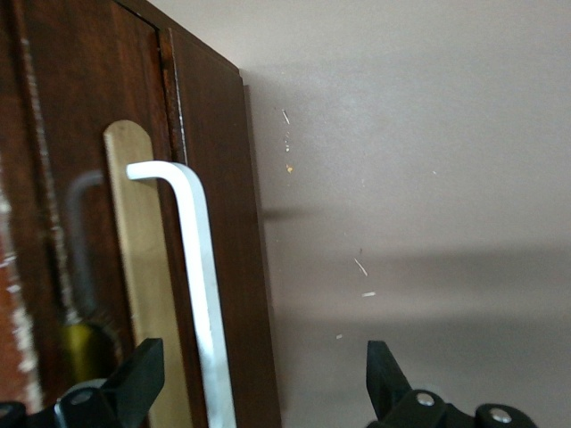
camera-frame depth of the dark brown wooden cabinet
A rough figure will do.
13 centimetres

